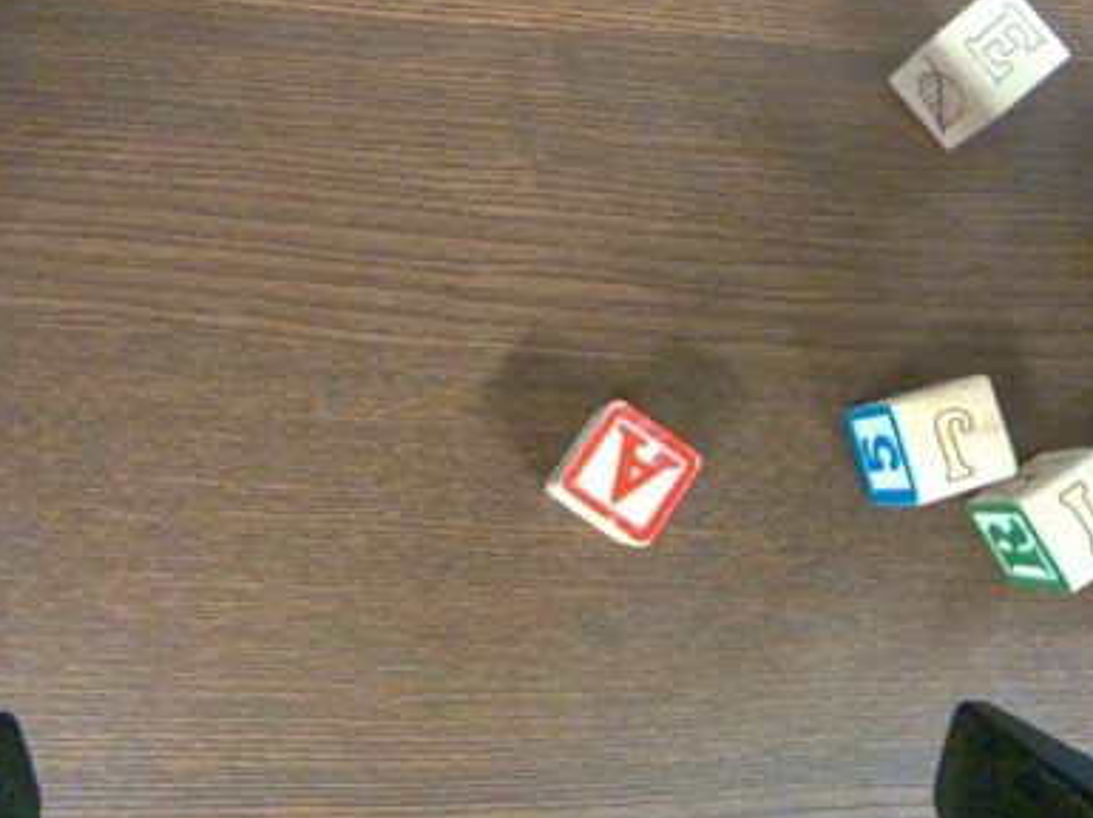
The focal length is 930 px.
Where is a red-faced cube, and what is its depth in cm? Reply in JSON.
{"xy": [620, 478], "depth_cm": 25.1}
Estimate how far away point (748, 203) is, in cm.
29.3
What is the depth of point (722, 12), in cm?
29.8
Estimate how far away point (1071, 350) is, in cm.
29.5
